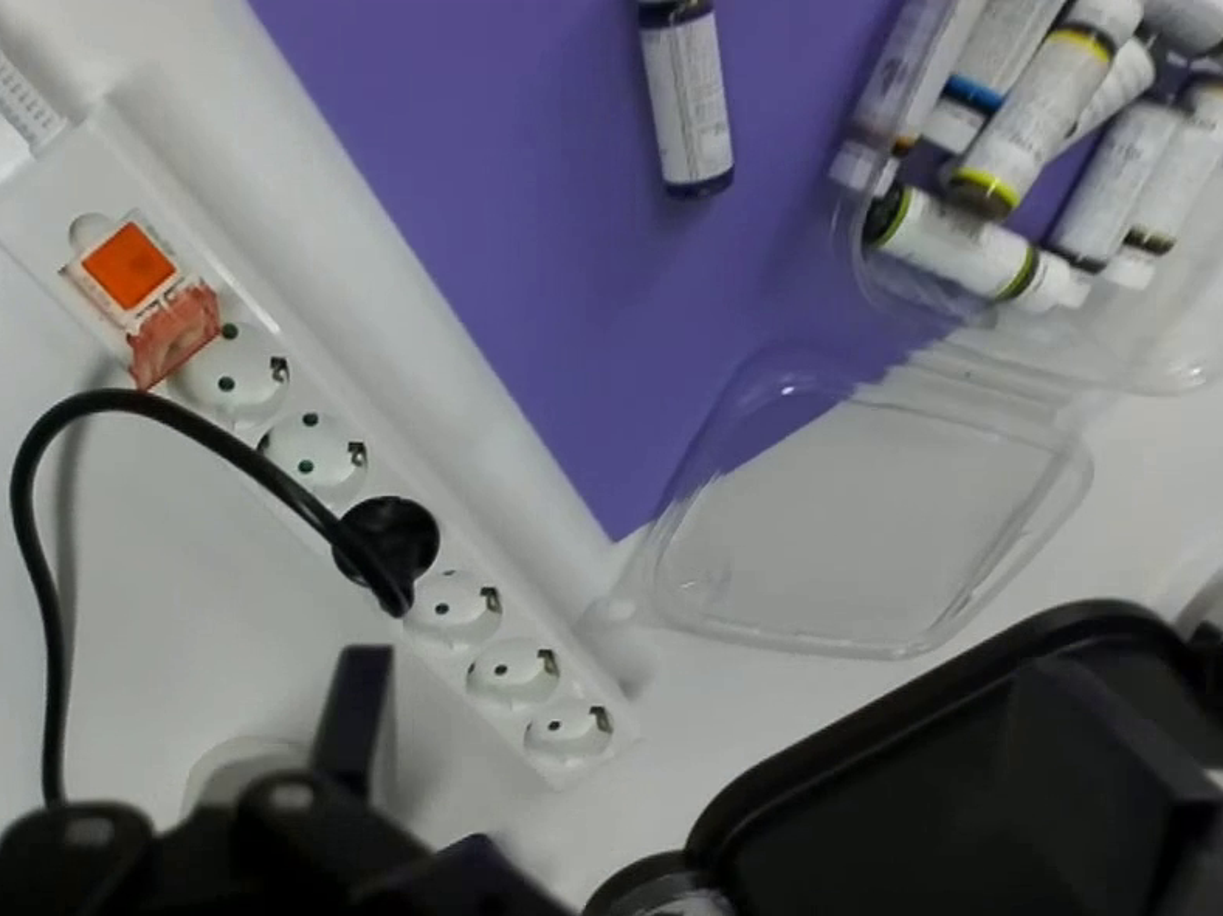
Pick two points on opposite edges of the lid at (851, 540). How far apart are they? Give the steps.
Physical span ~ 14.1 cm
Edges: (814, 652), (909, 366)
Span in pixels = sqrt((909 - 814)**2 + (652 - 366)**2) = 301 px
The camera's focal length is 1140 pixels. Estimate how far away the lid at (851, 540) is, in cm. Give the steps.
Distance from the camera = focal length * physical span / span in pixels = 1140 * 14.1 / 301 = 53.4 cm
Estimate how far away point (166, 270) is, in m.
0.36
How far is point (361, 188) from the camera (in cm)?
39.0
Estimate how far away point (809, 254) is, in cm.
43.2
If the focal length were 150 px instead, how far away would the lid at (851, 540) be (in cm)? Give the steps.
Distance from the camera = focal length * physical span / span in pixels = 150 * 14.1 / 301 = 7.0 cm
